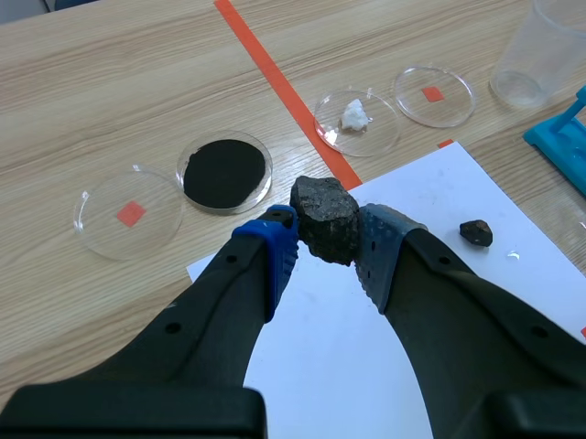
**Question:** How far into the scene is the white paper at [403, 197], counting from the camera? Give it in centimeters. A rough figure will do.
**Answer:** Its depth is about 34 cm.

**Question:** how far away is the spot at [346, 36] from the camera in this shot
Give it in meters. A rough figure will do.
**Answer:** I'd estimate 0.44 m.

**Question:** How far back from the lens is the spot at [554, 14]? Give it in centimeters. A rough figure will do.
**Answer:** 36 cm, roughly.

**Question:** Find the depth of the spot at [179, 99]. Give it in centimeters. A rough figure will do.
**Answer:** The spot at [179, 99] sits about 38 cm away.

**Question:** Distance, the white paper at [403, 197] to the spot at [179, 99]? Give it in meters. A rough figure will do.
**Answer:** I'd say 0.25 m.

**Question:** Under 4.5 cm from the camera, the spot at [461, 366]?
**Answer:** no

